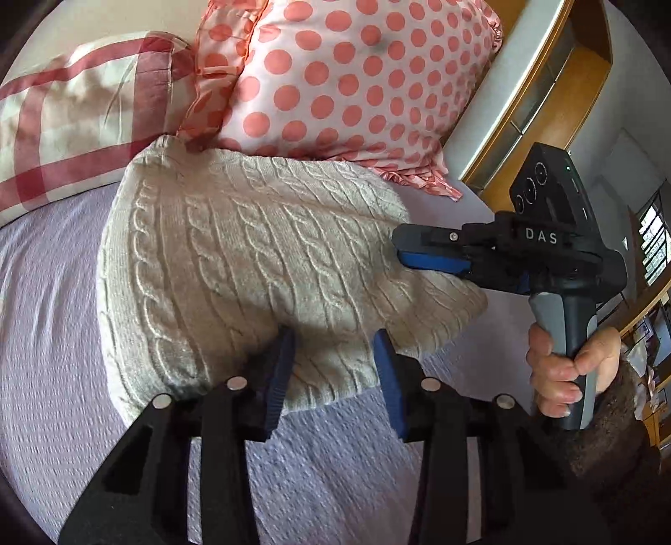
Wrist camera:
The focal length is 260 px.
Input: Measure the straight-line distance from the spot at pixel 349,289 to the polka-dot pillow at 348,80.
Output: About 252 mm.
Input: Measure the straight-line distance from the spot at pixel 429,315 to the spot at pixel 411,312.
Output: About 15 mm.
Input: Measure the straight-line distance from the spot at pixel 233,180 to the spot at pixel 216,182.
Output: About 18 mm.
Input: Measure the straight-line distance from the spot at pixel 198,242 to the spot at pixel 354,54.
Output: About 269 mm.
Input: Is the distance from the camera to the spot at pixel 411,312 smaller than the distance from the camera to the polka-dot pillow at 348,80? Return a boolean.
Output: True
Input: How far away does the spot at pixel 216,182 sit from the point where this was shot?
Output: About 187 mm.
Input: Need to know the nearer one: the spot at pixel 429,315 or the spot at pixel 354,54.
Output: The spot at pixel 429,315.
